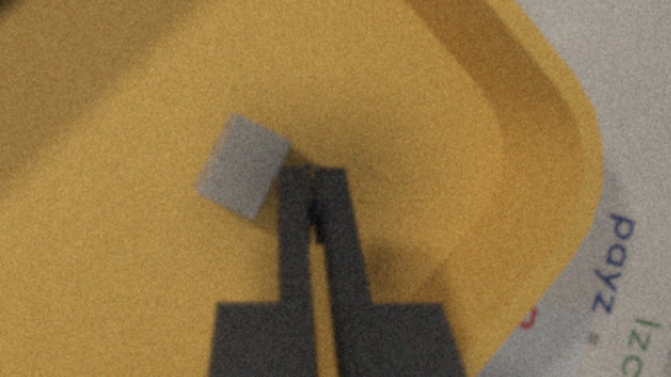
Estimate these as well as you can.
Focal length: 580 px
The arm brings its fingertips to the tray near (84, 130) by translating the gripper 6.8cm left, 0.2cm up and 2.8cm forward.
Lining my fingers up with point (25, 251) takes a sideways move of 8.5cm left.
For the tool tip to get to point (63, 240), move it 7.4cm left, 2.8cm down and 1.3cm forward.
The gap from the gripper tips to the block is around 2.9cm.
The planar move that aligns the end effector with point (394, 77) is 3.2cm right and 0.7cm up.
